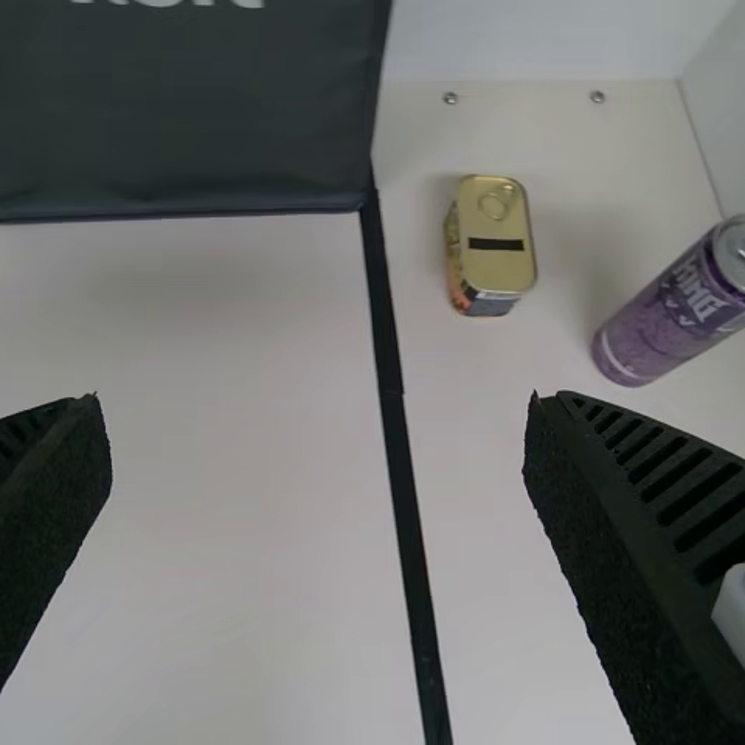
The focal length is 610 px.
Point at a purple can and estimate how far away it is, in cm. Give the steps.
Position in the image: (702, 297)
Endpoints: (666, 268), (726, 338)
Size in pixels = sqrt((726 - 666)^2 + (338 - 268)^2) = 92 px
Physical size ≈ 5.5 cm
Depth = focal length * physical size / size in pixels = 610 * 5.5 / 92 = 36.5 cm
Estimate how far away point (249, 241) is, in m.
0.482
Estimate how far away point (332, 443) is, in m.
0.432
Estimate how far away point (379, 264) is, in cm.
48.6
